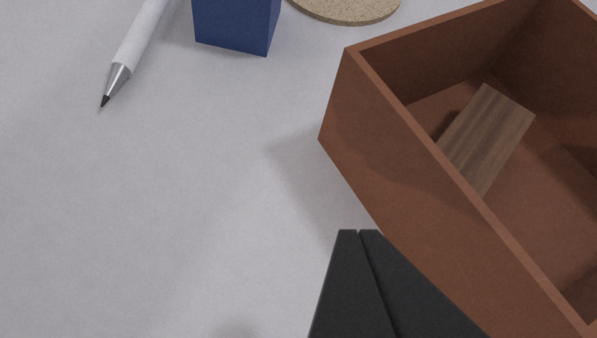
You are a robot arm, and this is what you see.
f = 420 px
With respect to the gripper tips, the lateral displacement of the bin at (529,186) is 10.0 centimetres right.
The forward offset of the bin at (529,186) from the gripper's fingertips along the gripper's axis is 9.2 centimetres.
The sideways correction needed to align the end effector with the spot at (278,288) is 2.4 centimetres left.
